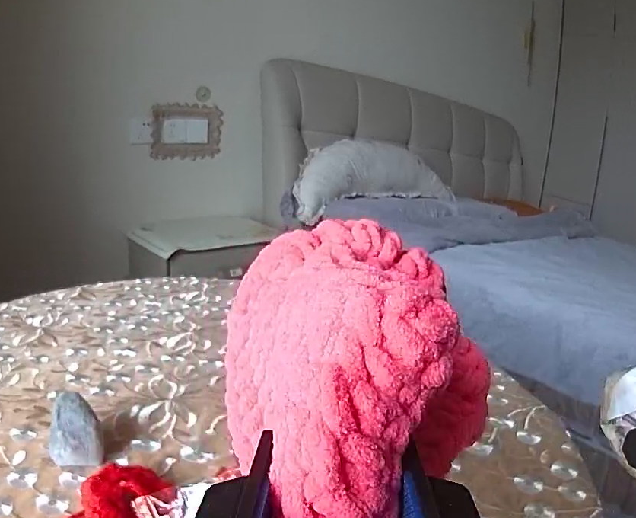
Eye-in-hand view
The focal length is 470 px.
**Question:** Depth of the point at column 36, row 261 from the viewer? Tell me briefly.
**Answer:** I'd estimate 4.3 ft.

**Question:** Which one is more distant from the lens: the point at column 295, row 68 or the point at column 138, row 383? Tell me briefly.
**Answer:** I think the point at column 295, row 68.

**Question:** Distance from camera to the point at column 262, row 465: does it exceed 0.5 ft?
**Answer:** no

